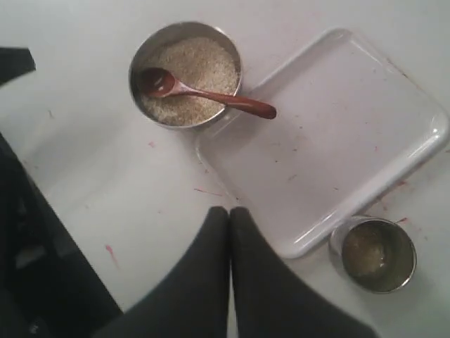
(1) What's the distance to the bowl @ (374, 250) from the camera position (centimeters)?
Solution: 37 cm
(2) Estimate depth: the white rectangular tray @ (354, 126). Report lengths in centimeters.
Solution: 43 cm
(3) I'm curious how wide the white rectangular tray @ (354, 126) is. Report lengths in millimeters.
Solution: 264 mm
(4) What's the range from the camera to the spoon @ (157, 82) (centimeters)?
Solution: 43 cm
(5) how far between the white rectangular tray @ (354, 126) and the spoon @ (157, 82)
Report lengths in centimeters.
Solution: 25 cm
